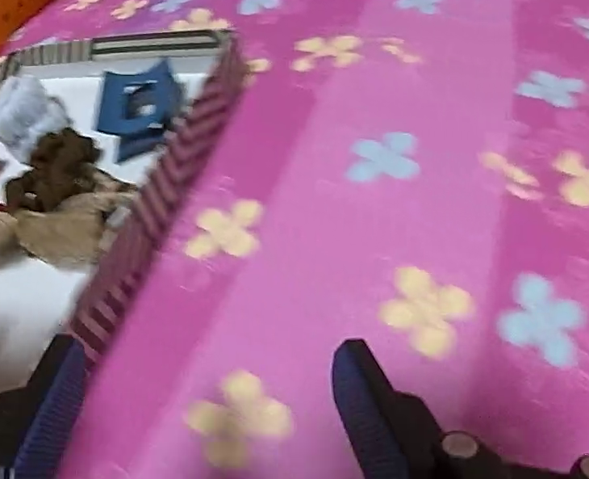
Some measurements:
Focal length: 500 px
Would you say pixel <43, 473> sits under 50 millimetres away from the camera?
nope
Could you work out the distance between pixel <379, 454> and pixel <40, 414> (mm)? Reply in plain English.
Roughly 66 millimetres.
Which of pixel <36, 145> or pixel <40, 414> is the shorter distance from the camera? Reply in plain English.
Closer: pixel <40, 414>
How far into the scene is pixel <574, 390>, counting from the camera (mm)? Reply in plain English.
Looks like 172 millimetres.
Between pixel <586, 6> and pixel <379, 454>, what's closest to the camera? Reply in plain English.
Pretty sure it's pixel <379, 454>.
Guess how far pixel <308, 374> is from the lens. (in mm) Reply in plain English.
200 millimetres.
